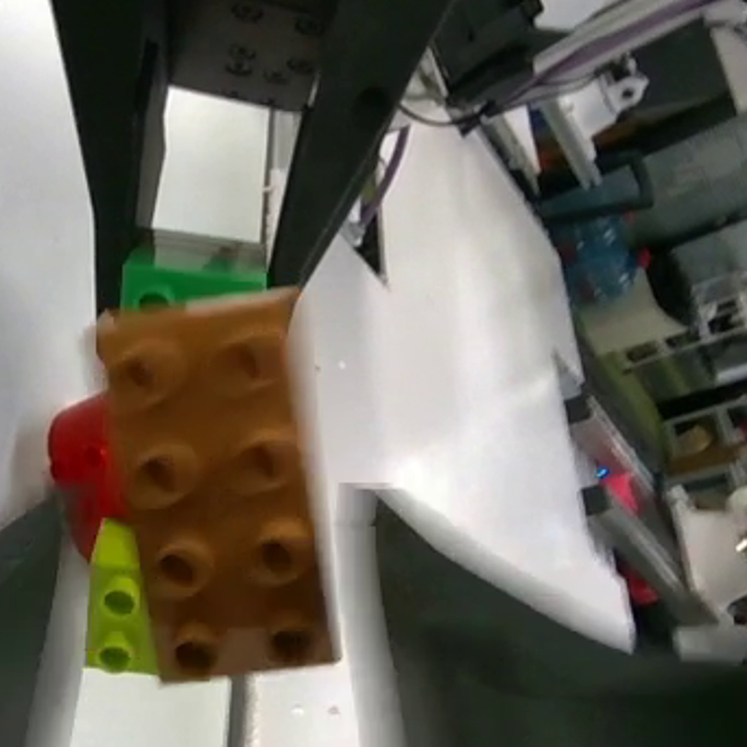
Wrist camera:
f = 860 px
Query: Assess: is the orange-brown brick at (x=204, y=427) narrow enough for a finger spread of 50 mm?
Result: yes
Query: Would the orange-brown brick at (x=204, y=427) have to shift to the right or to the left to be centred horizontally in the shot?
Result: right
